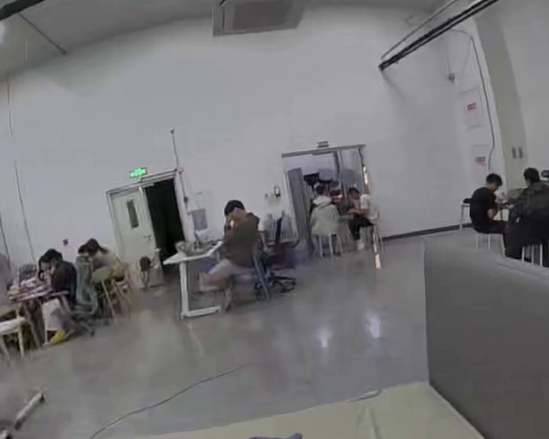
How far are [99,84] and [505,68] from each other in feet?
26.656

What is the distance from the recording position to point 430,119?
23.623 feet

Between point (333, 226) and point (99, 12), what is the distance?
5948 mm

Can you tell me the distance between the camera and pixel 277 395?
208.0cm

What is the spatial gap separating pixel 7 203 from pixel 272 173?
5.632 meters

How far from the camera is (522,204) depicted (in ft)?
11.456

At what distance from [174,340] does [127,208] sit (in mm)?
3940

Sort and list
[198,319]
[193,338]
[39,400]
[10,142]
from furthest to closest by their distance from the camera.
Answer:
[10,142] > [198,319] > [193,338] > [39,400]

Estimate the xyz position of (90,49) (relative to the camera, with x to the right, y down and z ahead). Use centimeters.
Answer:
(-372.0, -372.0, 633.9)

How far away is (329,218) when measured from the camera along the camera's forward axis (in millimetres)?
6492

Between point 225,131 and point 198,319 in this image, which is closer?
point 198,319

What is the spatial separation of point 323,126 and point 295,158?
84.6 cm

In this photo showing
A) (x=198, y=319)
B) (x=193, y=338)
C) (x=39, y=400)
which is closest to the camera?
(x=39, y=400)

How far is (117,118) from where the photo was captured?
6.478 m

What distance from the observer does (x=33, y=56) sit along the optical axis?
5010 mm

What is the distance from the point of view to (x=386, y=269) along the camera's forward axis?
5.041m

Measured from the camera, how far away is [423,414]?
0.929 metres

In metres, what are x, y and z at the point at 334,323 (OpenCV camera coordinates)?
(0.578, 0.978, 3.232)

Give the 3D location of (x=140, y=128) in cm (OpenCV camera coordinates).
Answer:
(-258.3, -185.5, 654.8)

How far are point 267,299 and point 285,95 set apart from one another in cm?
427.0

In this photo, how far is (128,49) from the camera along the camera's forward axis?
644.0 centimetres

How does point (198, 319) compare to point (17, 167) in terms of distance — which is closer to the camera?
point (198, 319)

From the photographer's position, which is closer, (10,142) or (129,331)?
(129,331)
